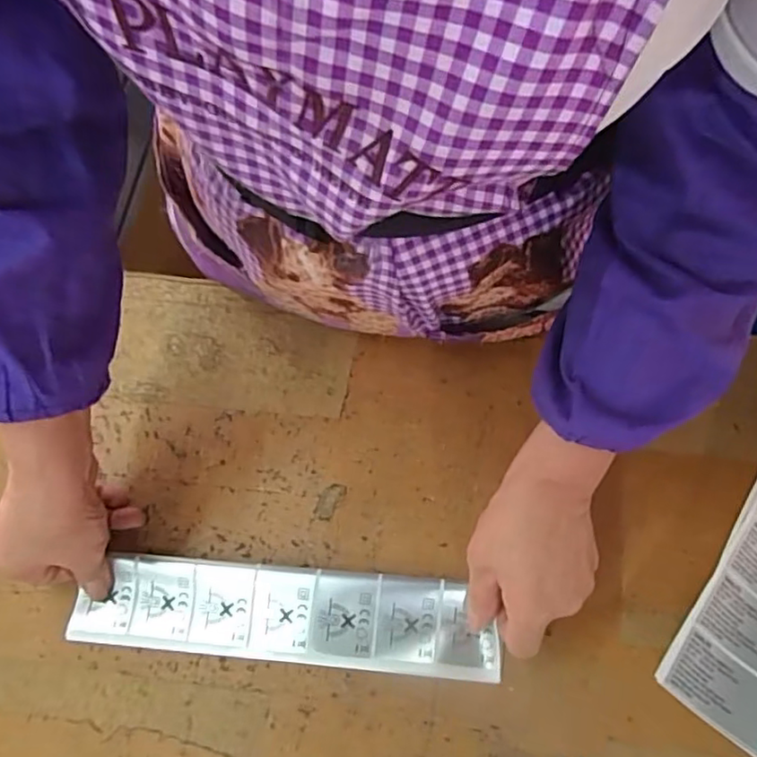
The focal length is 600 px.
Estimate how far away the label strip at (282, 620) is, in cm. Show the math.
Endpoints: (77, 595), (499, 634)
Actual size ≈ 28.6 cm
Apparent size = √((499 - 77)² + (634 - 595)²) = 424 px
Depth = focal length · actual size / apparent size = 600 · 28.6 / 424 = 40.5 cm
